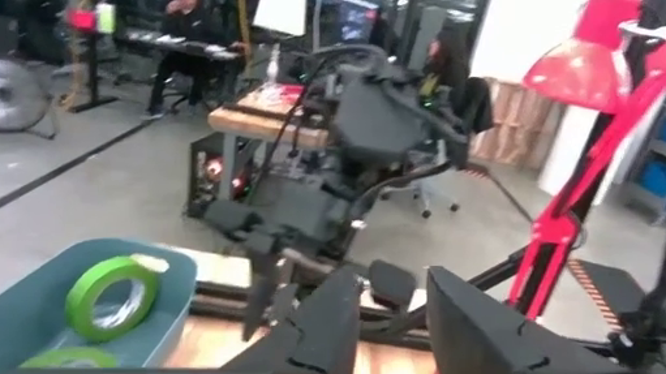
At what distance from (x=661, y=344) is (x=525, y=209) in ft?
10.251

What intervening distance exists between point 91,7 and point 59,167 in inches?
64.68

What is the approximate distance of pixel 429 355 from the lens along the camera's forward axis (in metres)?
0.699

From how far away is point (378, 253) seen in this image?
2532 mm

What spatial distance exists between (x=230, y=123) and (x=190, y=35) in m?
2.273

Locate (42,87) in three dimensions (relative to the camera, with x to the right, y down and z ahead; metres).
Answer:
(-2.162, -0.734, 3.285)

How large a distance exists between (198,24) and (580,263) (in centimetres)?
361.5

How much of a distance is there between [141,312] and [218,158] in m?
1.867

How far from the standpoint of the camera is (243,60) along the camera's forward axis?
3701 mm

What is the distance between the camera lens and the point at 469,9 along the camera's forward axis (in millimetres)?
3740

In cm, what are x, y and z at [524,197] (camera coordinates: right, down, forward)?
(180.2, 9.8, 386.5)

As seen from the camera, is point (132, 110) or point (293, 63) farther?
point (132, 110)

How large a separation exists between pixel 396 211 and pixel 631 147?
272.8cm

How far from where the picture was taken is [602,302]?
2.524m

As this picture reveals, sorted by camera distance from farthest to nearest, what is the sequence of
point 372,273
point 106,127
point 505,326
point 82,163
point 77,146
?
1. point 106,127
2. point 77,146
3. point 82,163
4. point 372,273
5. point 505,326

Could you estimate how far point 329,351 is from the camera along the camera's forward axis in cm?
6.2

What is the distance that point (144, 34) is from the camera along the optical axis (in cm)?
369.7

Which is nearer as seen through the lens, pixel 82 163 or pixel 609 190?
pixel 82 163

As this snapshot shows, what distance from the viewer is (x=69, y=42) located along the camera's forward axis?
12.767 feet

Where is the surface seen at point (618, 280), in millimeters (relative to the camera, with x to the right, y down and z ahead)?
(2010, 659, 2811)

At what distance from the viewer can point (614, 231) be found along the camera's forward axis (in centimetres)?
361.4

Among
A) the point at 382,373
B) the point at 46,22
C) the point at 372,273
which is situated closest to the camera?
the point at 372,273

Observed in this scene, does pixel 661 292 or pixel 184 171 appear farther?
pixel 184 171
